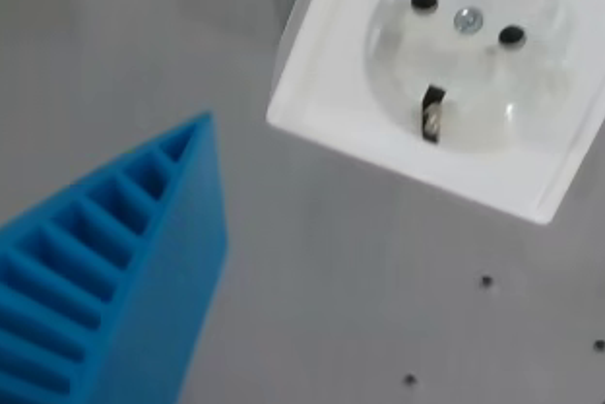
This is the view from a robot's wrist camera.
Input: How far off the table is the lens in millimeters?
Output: Around 252 mm
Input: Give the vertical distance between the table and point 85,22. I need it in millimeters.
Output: Around 0 mm
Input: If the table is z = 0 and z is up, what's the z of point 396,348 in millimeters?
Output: Around 0 mm
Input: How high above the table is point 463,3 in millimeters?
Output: Around 33 mm
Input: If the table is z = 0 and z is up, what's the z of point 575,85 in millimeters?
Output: Around 51 mm
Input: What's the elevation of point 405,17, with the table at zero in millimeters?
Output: Around 35 mm
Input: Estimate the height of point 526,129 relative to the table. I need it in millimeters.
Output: Around 50 mm
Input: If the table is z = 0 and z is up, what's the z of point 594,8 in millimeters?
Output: Around 51 mm
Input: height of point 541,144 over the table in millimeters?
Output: Around 51 mm
